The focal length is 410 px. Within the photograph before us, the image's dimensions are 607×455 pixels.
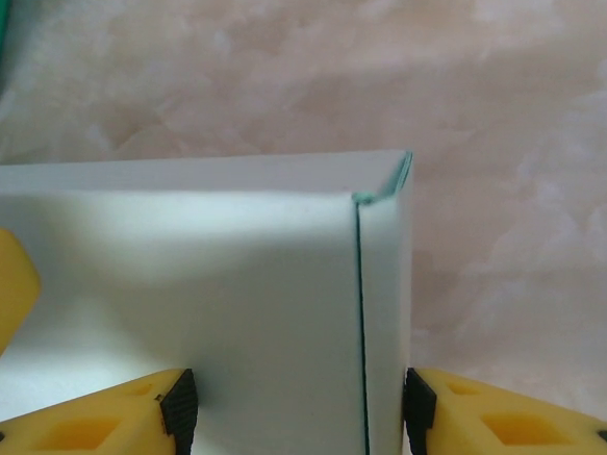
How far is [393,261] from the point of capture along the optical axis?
70mm

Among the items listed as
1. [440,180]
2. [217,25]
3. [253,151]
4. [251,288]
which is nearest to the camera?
[251,288]

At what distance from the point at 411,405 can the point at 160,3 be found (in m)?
0.24

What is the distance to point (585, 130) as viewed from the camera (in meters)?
0.15

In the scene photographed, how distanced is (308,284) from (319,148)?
11.3 centimetres

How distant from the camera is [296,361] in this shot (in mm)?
81

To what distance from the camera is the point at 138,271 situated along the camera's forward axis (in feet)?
0.28

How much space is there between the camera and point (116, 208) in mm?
82

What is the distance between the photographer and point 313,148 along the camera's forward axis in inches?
7.06

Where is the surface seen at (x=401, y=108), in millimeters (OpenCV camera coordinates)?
(40, -49, 171)

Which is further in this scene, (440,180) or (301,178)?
(440,180)

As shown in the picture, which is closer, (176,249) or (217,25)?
(176,249)

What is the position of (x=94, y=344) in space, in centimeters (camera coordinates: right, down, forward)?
(-5.0, 2.8, 9.6)

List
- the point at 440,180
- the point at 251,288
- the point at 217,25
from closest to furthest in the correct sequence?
the point at 251,288 < the point at 440,180 < the point at 217,25

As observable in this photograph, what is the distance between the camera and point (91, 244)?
0.282ft

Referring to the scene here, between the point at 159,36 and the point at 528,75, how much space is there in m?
0.19

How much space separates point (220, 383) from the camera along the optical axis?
0.09 meters

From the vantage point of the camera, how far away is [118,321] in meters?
0.09

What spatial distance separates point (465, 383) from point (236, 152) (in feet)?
0.47

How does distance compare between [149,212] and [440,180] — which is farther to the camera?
[440,180]

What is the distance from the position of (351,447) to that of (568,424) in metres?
0.04

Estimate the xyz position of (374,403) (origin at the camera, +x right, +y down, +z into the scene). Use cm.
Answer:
(1.4, 3.5, 8.1)

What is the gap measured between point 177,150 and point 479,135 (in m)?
0.14
